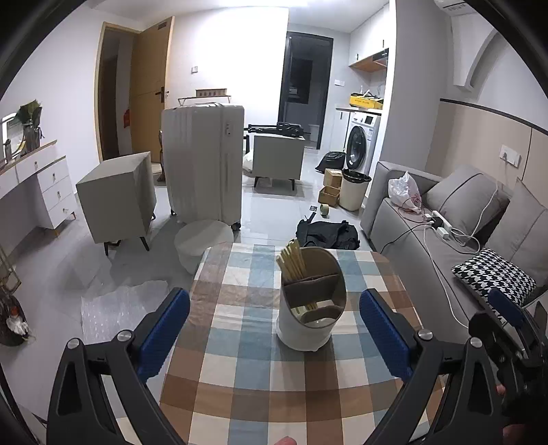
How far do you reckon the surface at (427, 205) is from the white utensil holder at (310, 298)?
110.4 centimeters.
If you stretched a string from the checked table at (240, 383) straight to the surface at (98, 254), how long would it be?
120.0 centimeters.
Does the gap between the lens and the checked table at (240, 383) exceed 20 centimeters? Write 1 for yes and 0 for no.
1
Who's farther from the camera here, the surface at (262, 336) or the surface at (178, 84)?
The surface at (178, 84).
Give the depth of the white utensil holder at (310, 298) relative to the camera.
35.9 centimeters.
